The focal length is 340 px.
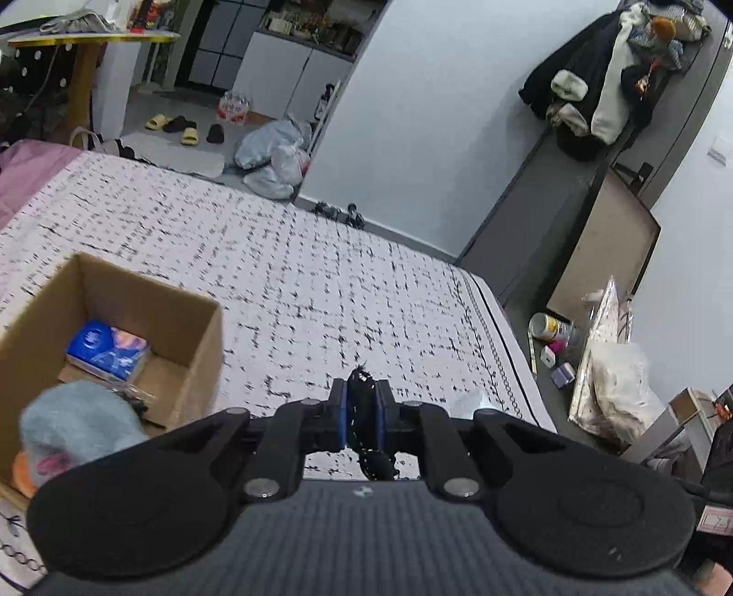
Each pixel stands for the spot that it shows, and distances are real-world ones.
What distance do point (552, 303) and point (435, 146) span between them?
0.992 m

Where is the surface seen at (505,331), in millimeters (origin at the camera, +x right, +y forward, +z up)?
(277, 617, -48)

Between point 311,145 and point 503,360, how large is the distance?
4.465ft

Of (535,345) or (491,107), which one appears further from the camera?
(491,107)

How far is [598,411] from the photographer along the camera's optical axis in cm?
56.4

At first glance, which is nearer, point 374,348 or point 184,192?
point 374,348

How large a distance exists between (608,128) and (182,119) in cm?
221.5

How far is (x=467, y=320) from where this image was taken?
0.599m

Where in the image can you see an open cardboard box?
(201,321)

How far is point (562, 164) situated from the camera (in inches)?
46.48

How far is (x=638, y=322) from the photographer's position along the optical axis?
0.759 metres

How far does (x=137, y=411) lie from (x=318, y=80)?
8.585 feet

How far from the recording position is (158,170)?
53.0 cm

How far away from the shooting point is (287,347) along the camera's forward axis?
38.6 centimetres

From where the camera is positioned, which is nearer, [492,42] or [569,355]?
[569,355]

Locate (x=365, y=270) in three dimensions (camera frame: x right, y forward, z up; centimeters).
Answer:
(0.6, 57.1, 6.0)

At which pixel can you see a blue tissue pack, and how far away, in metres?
[107, 350], 0.236 metres

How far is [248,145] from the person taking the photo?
1.536 meters

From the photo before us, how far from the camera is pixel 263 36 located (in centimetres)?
185.1
